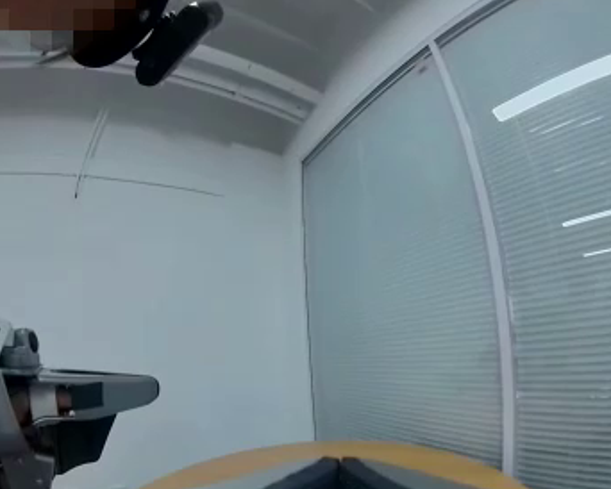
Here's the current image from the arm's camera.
### Of the surface at (120, 470) and the surface at (352, 93), which sits deeper in the scene?
surface at (352, 93)

### What's the distance from my viewpoint to the surface at (547, 290)? [metres] Number only.
0.56

### The surface at (279, 425) or the surface at (561, 198), farther from camera?
surface at (279, 425)

### At what distance from the camera does the surface at (392, 163) appear? [metres] Number only.
1.22

### If you measured straight from the surface at (561, 198) to the surface at (93, 300) with a ruler, what would you get? [metres] Number only.
2.02

